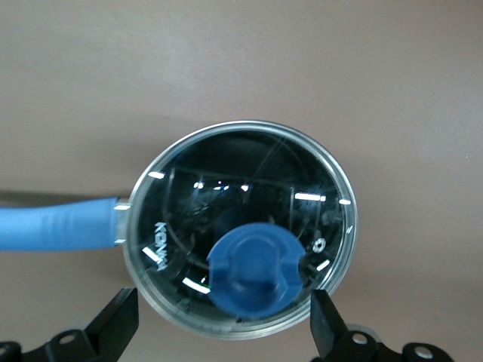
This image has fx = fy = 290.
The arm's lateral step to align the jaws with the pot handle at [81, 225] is 10.4 centimeters left.
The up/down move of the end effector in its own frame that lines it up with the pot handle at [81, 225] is 3.0 centimeters up.
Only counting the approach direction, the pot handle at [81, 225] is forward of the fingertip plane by 4.2 centimeters.
